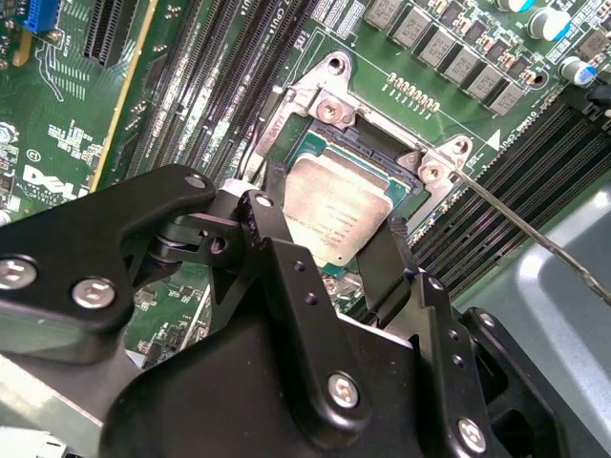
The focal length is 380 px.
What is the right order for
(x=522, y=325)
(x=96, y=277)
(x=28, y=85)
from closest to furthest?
(x=96, y=277)
(x=28, y=85)
(x=522, y=325)

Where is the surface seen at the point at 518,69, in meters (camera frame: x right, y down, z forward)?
(0.072, -0.053, 0.125)

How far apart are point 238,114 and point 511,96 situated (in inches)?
3.66

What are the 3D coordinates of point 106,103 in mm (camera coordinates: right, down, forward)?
(-70, -44, 133)

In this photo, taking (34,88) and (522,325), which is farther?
(522,325)

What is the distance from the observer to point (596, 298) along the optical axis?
5.60 inches

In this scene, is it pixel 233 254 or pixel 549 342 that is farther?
pixel 549 342

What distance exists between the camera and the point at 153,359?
213 mm

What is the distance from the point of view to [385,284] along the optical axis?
131mm

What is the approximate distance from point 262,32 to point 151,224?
7.2 cm

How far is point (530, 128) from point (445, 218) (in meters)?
0.05

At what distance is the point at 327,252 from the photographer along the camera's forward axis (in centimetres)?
15.6

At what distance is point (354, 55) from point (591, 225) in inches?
4.80

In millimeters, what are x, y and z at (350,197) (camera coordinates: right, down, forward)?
(17, -11, 142)

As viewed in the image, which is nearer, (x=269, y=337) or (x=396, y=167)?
(x=269, y=337)

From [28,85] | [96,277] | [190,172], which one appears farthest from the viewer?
[28,85]

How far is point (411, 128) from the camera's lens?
0.450ft

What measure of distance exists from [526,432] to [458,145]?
95mm

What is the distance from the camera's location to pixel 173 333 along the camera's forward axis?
0.21m

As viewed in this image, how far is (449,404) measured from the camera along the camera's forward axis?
7.2 centimetres

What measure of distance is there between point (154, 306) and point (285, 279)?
14.0 centimetres

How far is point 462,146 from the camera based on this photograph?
141mm

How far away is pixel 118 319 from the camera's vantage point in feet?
0.20
